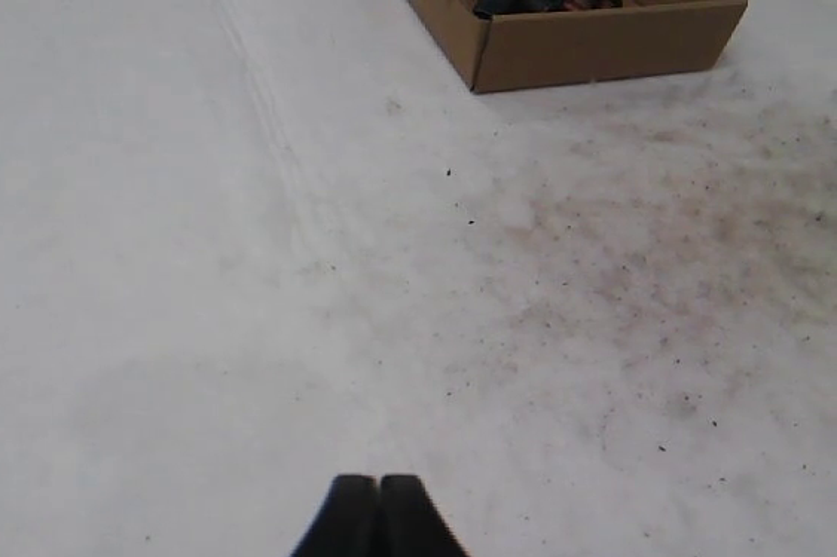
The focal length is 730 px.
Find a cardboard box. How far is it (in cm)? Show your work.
Location: (644, 37)
Edges: (440, 46), (724, 46)
Size in the image = 724 - 440 = 284 px
Physical size ≈ 15.5 cm
Distance = focal length * physical size / size in the image = 730 * 15.5 / 284 = 39.8 cm
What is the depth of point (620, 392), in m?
0.26
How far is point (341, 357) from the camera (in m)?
0.26
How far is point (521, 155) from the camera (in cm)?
34.9
